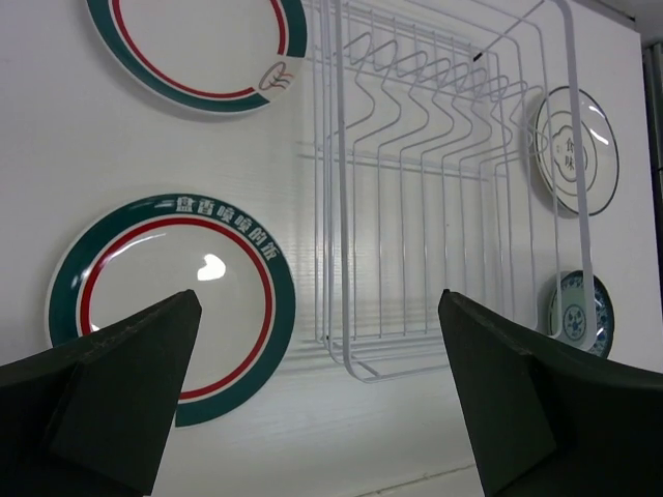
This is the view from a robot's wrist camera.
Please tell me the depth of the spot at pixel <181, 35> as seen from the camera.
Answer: Approx. 38 cm.
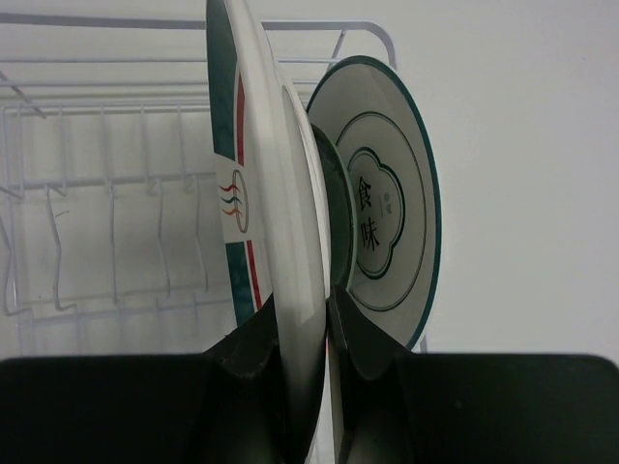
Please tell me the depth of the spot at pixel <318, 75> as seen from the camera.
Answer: Approx. 37 cm.
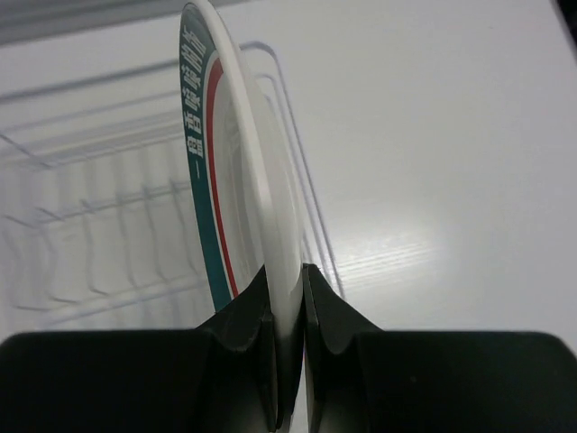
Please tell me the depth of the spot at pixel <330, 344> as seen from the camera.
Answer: Approx. 7 cm.
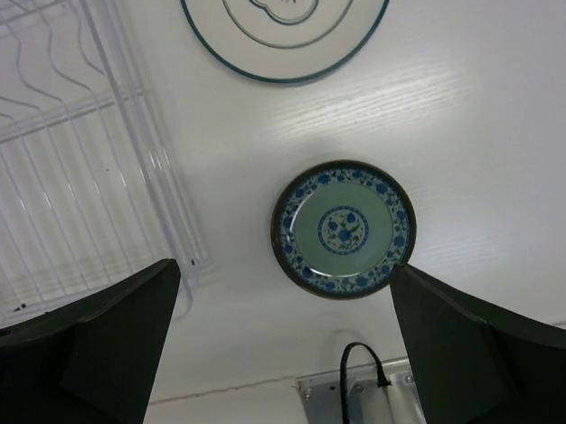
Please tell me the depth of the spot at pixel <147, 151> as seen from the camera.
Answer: Approx. 39 cm.
